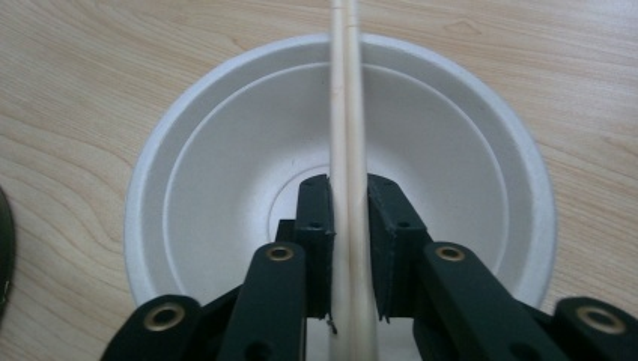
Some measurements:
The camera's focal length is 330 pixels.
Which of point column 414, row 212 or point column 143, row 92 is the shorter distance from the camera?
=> Point column 414, row 212.
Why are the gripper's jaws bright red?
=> The gripper's jaws aren't red; they are black.
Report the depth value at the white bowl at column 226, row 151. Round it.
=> 14 cm.
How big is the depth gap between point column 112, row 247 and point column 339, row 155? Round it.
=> 4 cm.
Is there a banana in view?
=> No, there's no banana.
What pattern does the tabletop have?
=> Wavy wood grain
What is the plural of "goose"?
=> Geese
